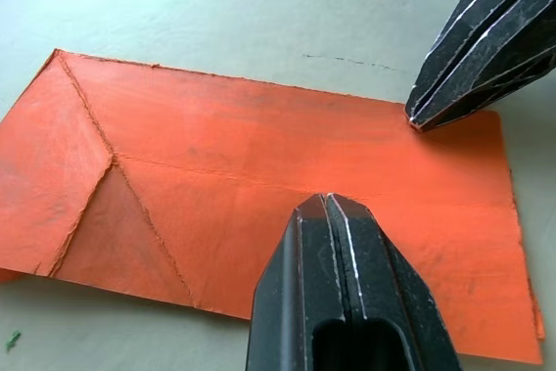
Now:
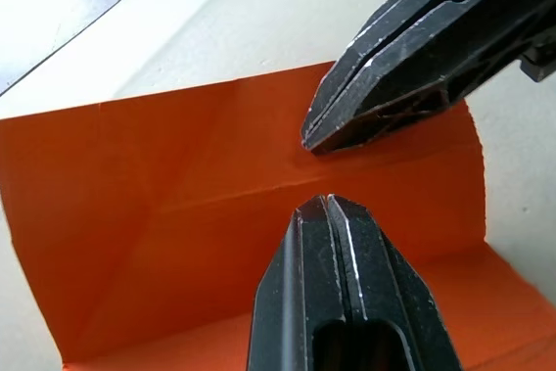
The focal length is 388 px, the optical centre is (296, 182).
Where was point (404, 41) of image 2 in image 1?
moved
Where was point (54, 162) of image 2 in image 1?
out of view
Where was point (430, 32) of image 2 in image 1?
moved
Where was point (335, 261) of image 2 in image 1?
on the gripper
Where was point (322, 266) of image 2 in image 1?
on the gripper
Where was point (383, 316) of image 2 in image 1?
on the gripper
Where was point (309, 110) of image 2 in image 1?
moved
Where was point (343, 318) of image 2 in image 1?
on the gripper
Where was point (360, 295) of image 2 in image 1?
on the gripper
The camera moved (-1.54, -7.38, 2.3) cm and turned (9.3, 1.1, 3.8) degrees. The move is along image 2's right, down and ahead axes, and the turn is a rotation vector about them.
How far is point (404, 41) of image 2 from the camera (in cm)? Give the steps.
Match in image 1: it moved, so can't triangulate
Estimated depth ≈ 9.4 cm
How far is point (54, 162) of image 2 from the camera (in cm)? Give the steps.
Match in image 1: out of view, so can't triangulate
Estimated depth ≈ 9.8 cm
